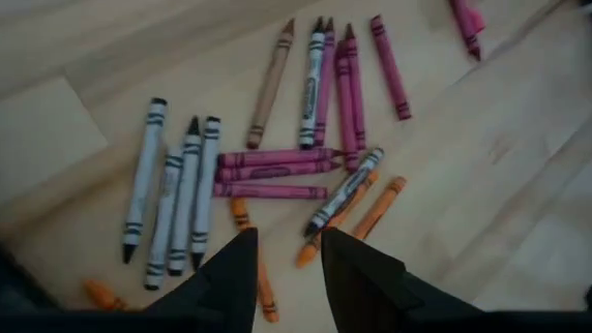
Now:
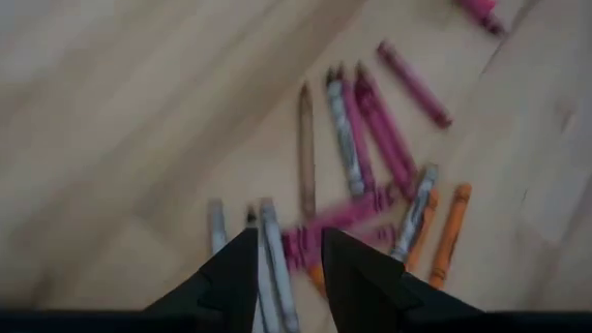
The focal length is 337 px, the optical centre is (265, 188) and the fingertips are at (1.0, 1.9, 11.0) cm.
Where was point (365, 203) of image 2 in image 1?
[309, 158]
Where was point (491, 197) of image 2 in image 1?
[418, 197]
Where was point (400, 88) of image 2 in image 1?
[376, 66]
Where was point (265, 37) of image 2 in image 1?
out of view
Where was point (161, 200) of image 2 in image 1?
[101, 73]
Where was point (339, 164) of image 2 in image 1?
[298, 110]
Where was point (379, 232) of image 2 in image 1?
[312, 190]
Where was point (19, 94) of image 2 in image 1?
out of view
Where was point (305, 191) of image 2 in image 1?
[255, 122]
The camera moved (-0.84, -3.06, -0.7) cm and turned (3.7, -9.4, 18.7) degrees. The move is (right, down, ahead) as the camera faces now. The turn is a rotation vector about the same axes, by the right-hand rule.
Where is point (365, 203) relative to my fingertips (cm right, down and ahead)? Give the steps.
Match in image 1: (309, 158)
Lens distortion: small
With the camera's turn undone = (309, 158) rotated by (-3.7, 9.4, -18.7) degrees = (357, 157)
Disparity in y = 157 - 203 = -46 px
Pixels from centre = 157 - 188 = -31 px
Depth = (focal length × move down - pixels from centre × move ahead) / disparity = (337 × (-3.06) - (-31) × (-0.7)) / (-46) = (-1031.22 - 21.7) / (-46) = -1052.92 / (-46) = 22.9 cm
Right of the camera = (x - centre x) × depth / focal length = (365 - 265) × 22.9 / 337 = 6.8 cm
Down from the camera = (y - centre y) × depth / focal length = (203 - 188) × 22.9 / 337 = 1.0 cm
From the fingertips = (right, down, depth) - fingertips = (6.8, 1.0, 22.9) - (1.0, 1.9, 11.0) = (5.8, -0.9, 11.9) cm
Would the fingertips close on that exact spot? no
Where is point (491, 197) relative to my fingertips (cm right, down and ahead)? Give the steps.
Match in image 1: (418, 197)
Lens distortion: small
With the camera's turn undone = (418, 197) rotated by (-3.7, 9.4, -18.7) degrees = (487, 157)
Disparity in y = 157 - 197 = -40 px
Pixels from centre = 157 - 188 = -31 px
Depth = (focal length × move down - pixels from centre × move ahead) / disparity = (337 × (-3.06) - (-31) × (-0.7)) / (-40) = (-1031.22 - 21.7) / (-40) = -1052.92 / (-40) = 26.3 cm
Right of the camera ≈ 17.9 cm
Down from the camera ≈ 0.7 cm
From the fingertips = (right, down, depth) - fingertips = (17.9, 0.7, 26.3) - (1.0, 1.9, 11.0) = (16.9, -1.2, 15.3) cm
Would the fingertips close on that exact spot? no
